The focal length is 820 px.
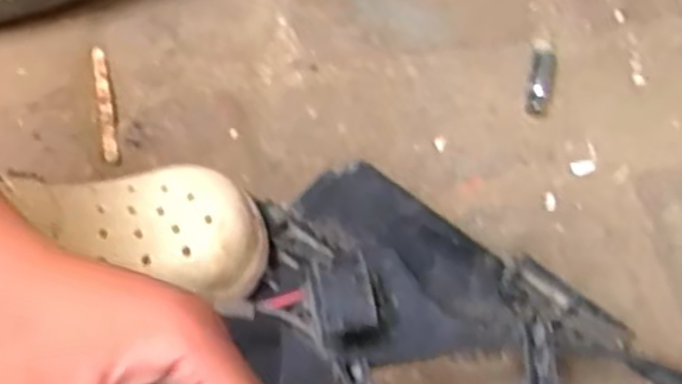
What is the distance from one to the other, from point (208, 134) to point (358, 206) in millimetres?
144

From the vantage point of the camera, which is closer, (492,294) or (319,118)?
(492,294)

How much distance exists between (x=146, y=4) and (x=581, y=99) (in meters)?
0.367

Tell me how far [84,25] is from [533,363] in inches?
18.16

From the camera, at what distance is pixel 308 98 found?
0.649 m

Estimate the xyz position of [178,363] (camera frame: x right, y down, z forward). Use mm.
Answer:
(-50, 53, 253)

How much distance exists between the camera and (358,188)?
0.564 meters

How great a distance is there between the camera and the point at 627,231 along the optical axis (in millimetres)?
571

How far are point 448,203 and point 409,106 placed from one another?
0.282 feet

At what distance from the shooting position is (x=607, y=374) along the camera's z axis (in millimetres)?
523

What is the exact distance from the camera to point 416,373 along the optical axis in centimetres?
54.3

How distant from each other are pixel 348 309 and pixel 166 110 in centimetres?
26.5

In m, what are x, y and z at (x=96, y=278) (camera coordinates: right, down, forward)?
(-0.079, 0.028, 0.265)

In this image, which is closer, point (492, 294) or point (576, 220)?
point (492, 294)

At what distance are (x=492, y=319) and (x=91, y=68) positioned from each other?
0.380 metres

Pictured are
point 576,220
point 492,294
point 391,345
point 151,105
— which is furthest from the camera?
point 151,105

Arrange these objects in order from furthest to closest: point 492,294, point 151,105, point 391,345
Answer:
1. point 151,105
2. point 492,294
3. point 391,345

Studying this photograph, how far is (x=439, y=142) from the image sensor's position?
62.0 cm

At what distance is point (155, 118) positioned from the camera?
2.079ft

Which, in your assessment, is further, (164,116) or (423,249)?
(164,116)

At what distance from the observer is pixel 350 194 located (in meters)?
0.563

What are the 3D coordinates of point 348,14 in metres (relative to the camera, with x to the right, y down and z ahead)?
(0.006, -0.149, 0.685)

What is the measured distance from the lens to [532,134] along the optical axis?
63.1 cm
